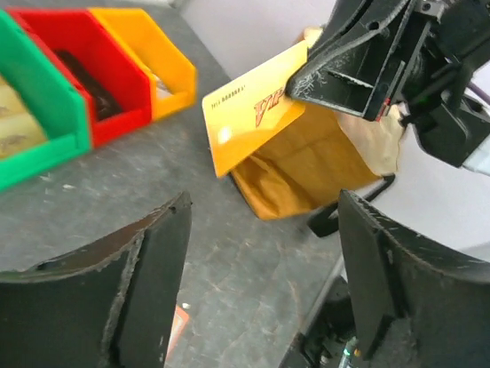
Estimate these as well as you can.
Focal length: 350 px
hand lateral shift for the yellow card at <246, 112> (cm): 1.0 left
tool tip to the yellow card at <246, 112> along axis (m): 0.067
